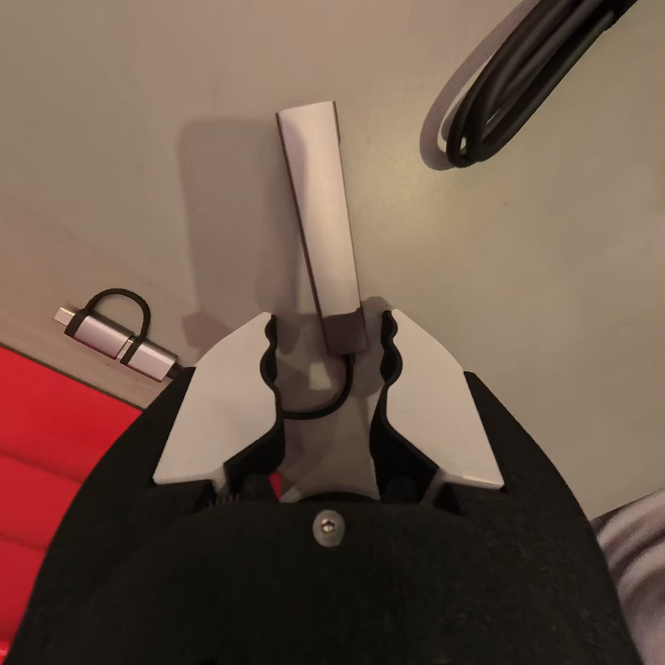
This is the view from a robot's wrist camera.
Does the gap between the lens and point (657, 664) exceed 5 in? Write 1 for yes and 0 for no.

1

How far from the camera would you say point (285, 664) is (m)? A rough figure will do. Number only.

0.04

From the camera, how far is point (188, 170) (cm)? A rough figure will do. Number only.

11

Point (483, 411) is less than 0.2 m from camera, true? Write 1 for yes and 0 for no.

1

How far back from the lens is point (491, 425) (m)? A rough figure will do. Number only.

0.07

